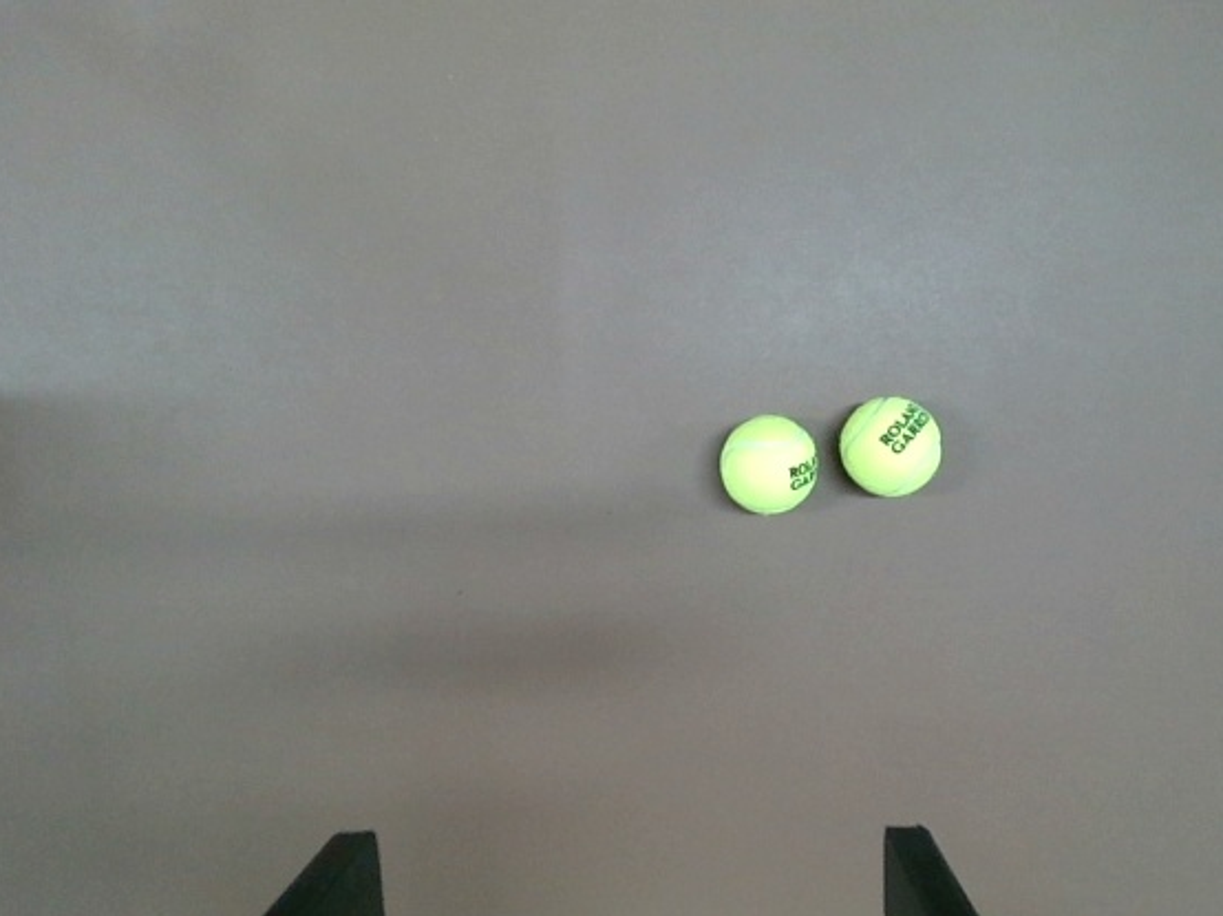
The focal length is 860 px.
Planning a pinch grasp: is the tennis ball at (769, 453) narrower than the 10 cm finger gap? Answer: Yes
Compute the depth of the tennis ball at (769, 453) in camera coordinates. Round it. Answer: Depth: 0.57 m.
